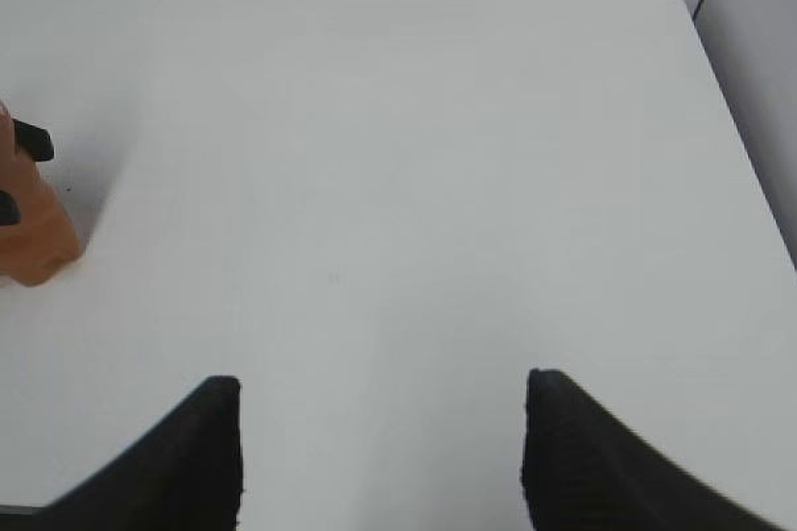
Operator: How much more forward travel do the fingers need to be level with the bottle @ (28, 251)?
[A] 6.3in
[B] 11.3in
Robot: [B] 11.3in
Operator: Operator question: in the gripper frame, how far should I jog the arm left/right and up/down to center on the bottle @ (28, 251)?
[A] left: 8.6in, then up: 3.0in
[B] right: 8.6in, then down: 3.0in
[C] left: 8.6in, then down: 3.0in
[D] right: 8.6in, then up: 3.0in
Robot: [C] left: 8.6in, then down: 3.0in
